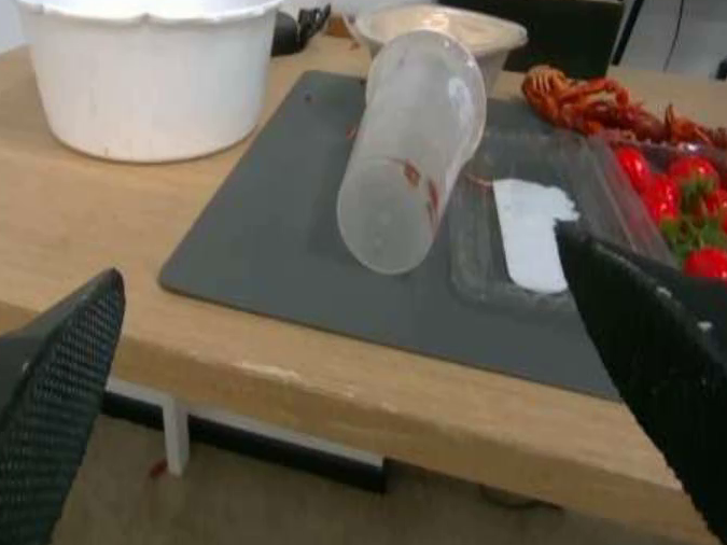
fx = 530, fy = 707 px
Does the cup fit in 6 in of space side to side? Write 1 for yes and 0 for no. 1
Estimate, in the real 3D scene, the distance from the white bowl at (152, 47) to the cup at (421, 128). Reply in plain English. Going straight from the white bowl at (152, 47) to the cup at (421, 128) covers 7.4 in.
